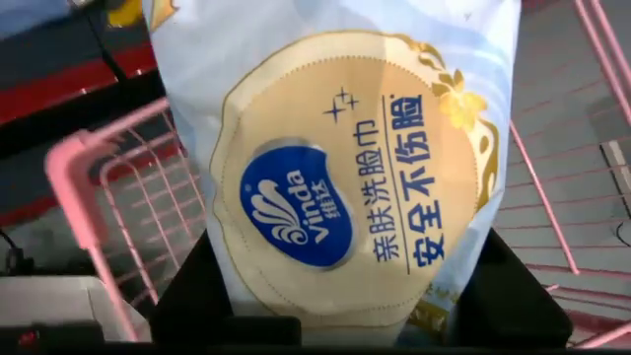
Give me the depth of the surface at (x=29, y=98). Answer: approximately 457 millimetres
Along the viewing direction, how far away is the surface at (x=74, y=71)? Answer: approximately 462 millimetres
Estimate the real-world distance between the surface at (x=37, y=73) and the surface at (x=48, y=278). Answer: approximately 449 millimetres
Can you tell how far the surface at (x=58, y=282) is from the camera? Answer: approximately 674 millimetres
